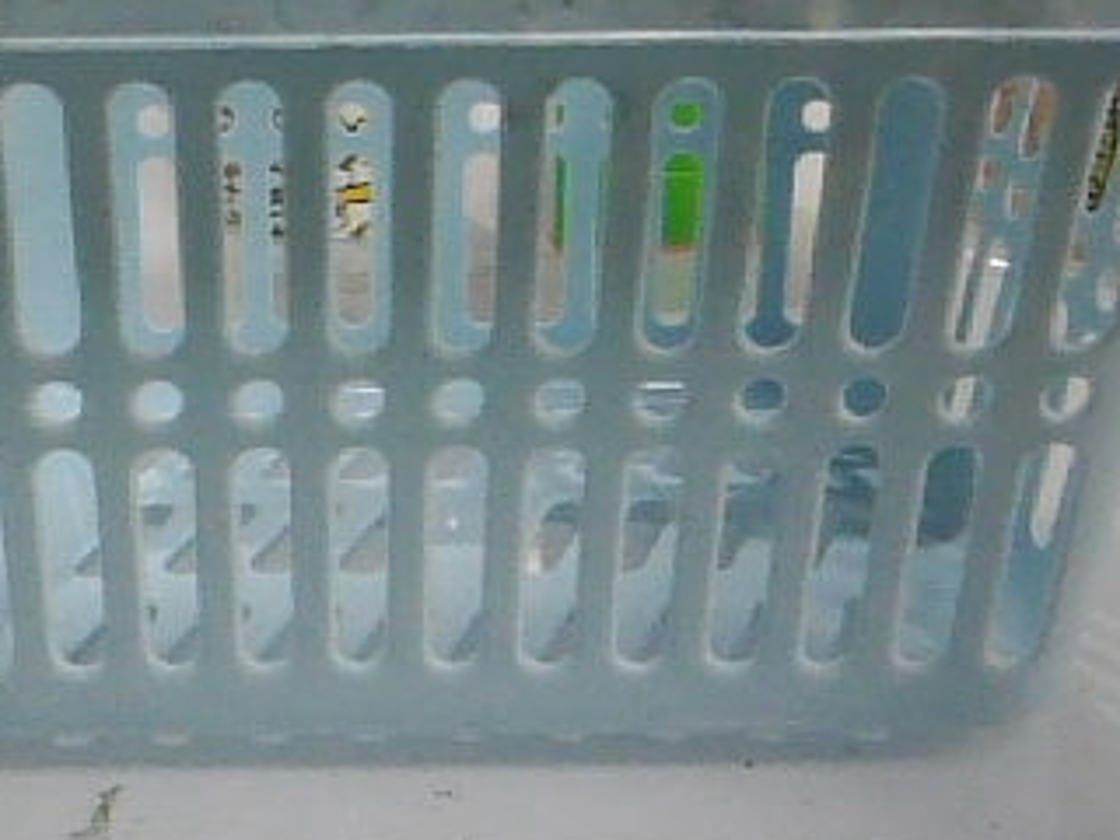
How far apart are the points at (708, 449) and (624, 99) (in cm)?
7.3
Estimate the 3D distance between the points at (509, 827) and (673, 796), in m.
0.036
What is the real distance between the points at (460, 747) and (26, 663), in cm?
9.5
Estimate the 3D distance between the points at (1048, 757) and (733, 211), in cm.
15.2
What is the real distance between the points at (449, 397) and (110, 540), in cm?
7.4
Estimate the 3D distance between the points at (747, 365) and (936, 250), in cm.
3.9
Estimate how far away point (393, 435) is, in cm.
32.9
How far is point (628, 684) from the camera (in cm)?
35.4
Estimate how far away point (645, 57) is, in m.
0.294
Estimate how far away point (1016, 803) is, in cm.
35.6
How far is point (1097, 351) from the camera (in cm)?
32.4
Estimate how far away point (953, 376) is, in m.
0.324
